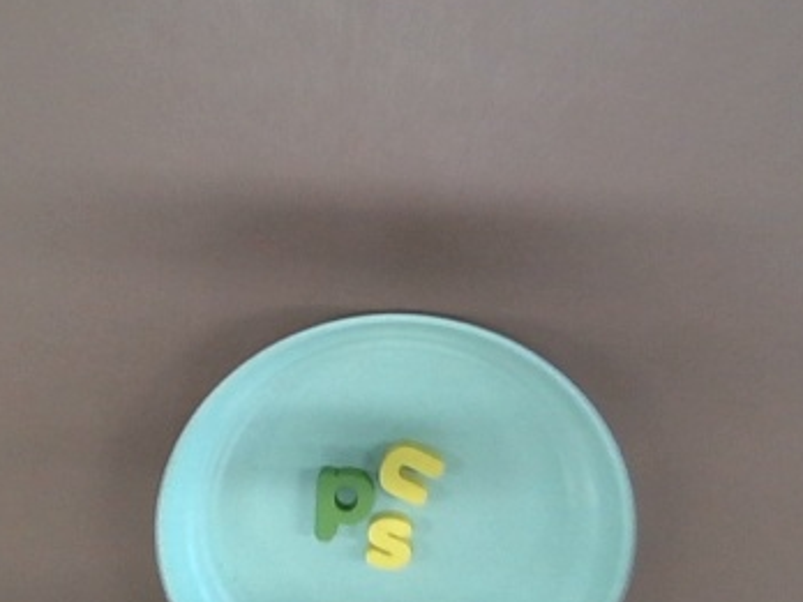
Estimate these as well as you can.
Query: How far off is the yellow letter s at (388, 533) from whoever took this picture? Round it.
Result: about 0.39 metres
